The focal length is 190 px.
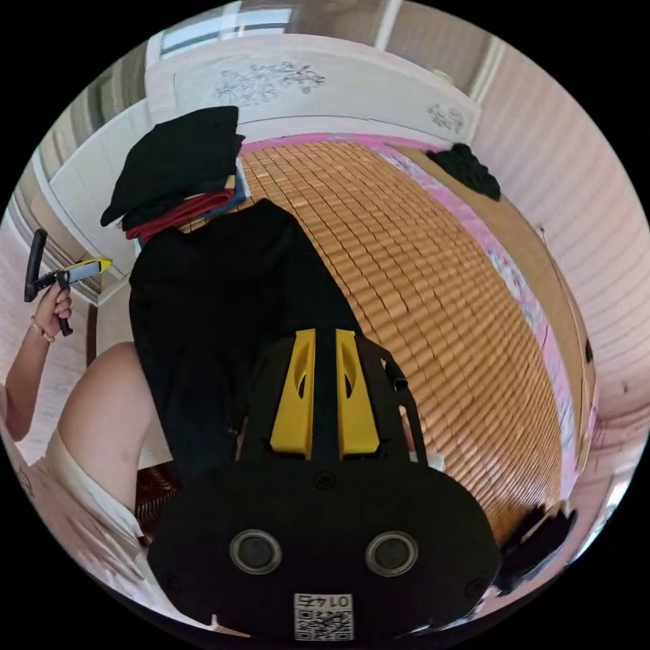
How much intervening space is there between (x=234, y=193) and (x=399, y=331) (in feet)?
1.510

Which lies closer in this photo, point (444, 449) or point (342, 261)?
point (444, 449)

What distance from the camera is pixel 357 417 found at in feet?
0.224

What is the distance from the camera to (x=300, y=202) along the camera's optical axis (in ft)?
1.248

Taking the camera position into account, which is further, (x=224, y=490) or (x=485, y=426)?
(x=485, y=426)

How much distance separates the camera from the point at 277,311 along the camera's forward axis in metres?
0.263

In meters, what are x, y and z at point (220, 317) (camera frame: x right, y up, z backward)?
(-0.152, 0.021, -0.248)

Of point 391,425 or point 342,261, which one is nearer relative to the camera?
point 391,425

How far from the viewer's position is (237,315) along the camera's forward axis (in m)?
0.253

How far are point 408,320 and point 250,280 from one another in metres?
0.262

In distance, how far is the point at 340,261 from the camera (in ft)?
1.072

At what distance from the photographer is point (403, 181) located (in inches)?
19.82

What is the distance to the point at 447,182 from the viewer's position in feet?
1.964

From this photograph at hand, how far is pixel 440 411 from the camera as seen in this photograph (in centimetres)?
25.3

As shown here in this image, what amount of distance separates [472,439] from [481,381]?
11.0 centimetres

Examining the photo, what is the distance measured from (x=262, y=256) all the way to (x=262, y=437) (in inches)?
11.66

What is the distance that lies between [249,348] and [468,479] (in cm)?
42.2

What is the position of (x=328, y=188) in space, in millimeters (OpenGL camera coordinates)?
(3, 373, -415)

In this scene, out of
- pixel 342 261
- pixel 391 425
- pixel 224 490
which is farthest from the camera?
pixel 342 261

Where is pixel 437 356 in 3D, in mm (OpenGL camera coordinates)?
(185, -40, -288)

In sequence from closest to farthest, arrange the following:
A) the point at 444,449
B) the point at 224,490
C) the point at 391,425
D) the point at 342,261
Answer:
the point at 224,490 → the point at 391,425 → the point at 444,449 → the point at 342,261

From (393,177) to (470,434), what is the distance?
0.745 metres

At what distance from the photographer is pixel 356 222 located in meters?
0.374
